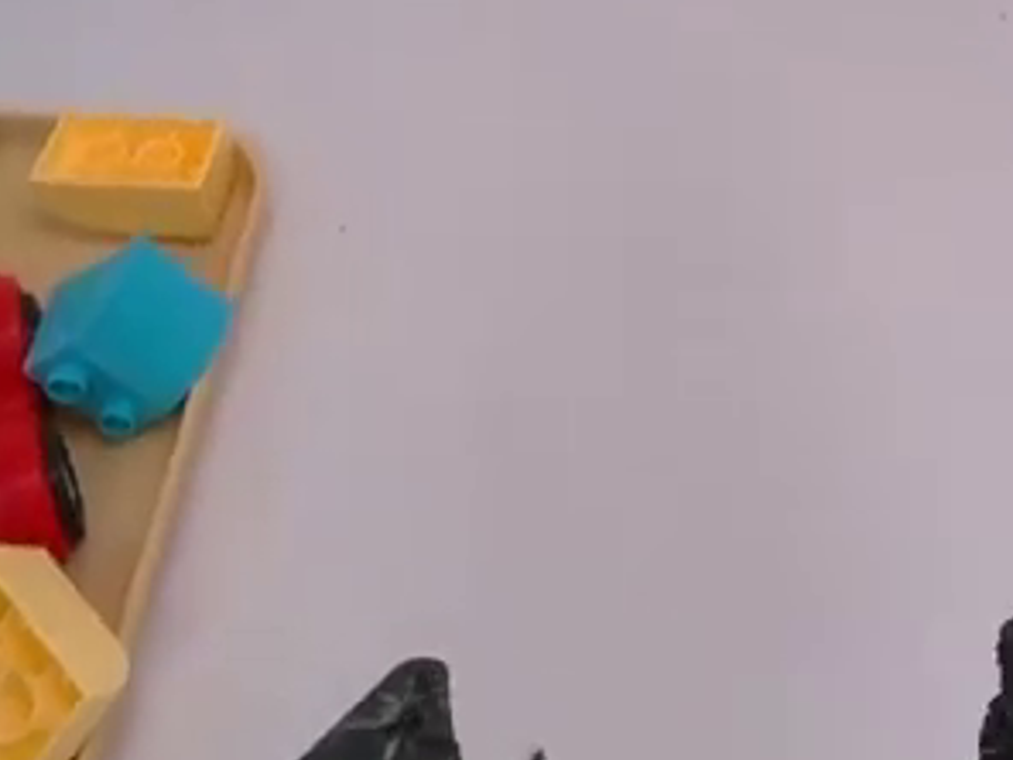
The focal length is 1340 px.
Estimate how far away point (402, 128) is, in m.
0.44
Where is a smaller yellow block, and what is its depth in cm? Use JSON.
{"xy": [5, 665], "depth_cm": 26.6}
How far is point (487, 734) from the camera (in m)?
0.29
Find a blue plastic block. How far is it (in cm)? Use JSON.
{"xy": [135, 323], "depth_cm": 32.7}
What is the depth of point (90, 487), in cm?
32.6
